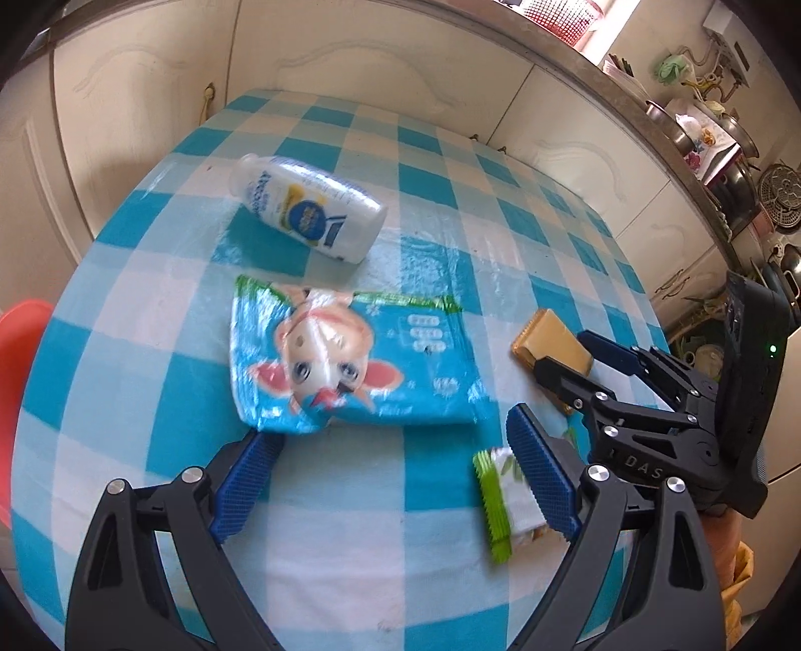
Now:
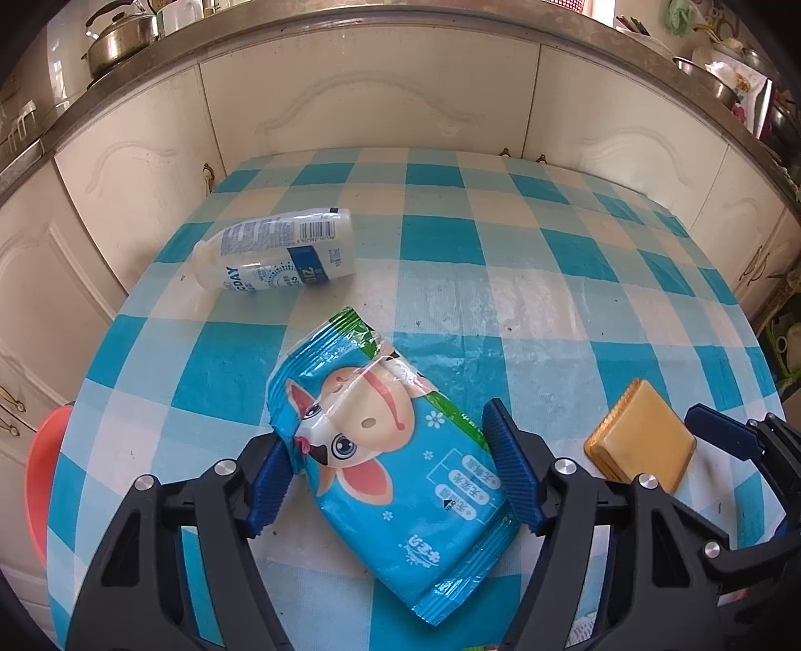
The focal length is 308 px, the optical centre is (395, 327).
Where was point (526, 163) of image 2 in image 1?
[490, 149]
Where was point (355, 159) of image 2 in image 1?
[354, 111]
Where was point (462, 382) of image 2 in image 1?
[447, 272]
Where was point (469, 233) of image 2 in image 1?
[446, 186]
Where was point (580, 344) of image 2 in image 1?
[521, 272]
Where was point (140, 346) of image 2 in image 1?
[167, 215]
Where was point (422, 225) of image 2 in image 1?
[412, 172]
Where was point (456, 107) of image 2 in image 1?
[447, 92]
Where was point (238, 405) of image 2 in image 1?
[283, 262]
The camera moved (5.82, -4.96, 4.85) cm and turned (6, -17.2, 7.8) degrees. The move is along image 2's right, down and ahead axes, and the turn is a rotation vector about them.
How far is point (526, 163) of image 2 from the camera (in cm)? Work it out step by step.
In image 1: (490, 149)
Lens distortion: too large to triangulate
Depth by eye ≈ 31.3 cm
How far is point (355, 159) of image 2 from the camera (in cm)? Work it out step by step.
In image 1: (354, 111)
Lens distortion: too large to triangulate
Depth by eye ≈ 30.0 cm
